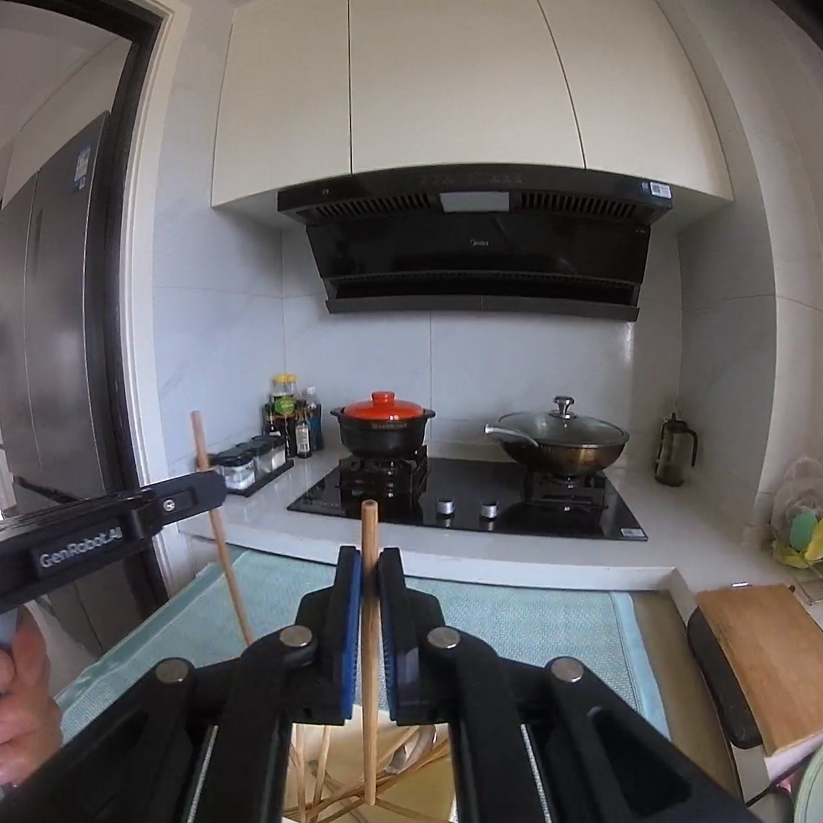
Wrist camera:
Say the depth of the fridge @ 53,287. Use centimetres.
approx. 75.2 cm

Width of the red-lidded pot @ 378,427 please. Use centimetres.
approx. 20.4 cm

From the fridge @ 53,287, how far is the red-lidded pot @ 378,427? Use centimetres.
approx. 95.4 cm

